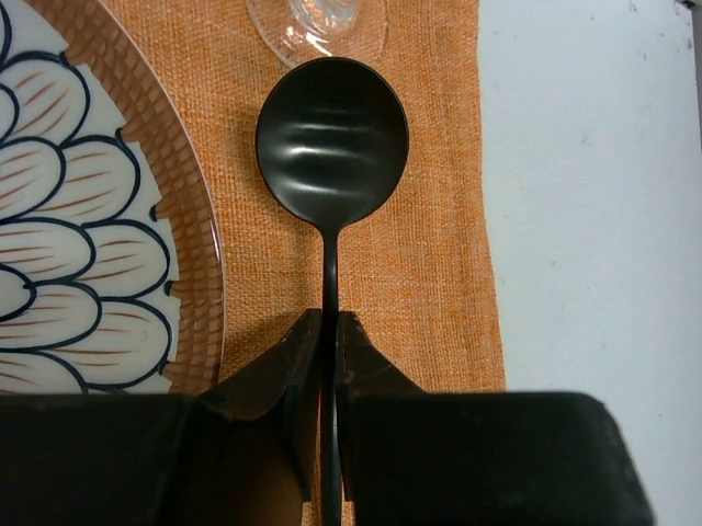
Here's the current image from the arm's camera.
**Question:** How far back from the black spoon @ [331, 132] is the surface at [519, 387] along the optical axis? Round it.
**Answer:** approximately 11 centimetres

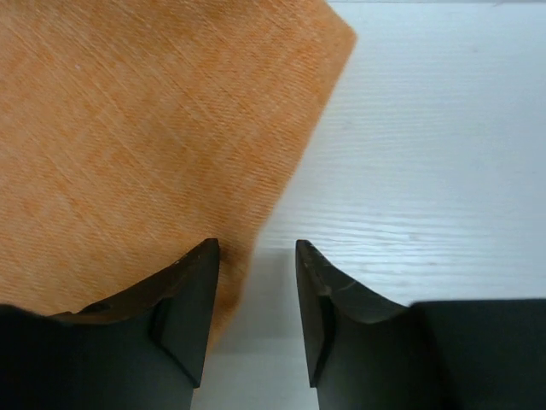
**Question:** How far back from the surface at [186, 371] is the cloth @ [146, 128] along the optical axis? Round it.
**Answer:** approximately 8 centimetres

